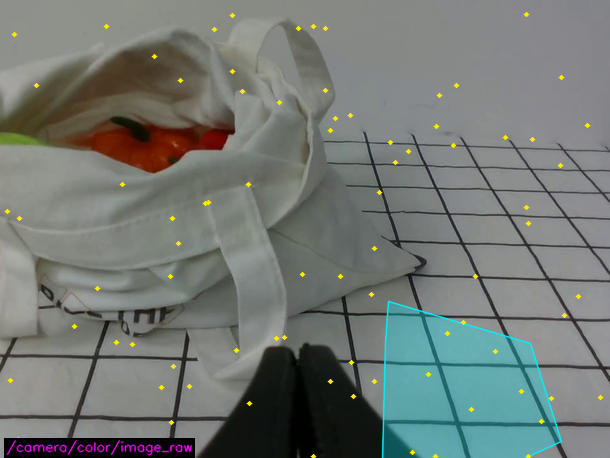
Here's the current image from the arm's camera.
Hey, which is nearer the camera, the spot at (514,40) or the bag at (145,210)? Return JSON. {"answer": "bag at (145,210)"}
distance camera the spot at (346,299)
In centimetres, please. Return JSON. {"answer_cm": 36.7}
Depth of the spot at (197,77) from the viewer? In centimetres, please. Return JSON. {"answer_cm": 37.5}
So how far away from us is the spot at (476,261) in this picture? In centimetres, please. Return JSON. {"answer_cm": 42.3}
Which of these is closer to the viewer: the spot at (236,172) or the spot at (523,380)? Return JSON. {"answer": "spot at (236,172)"}
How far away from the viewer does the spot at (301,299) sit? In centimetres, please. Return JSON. {"answer_cm": 33.5}
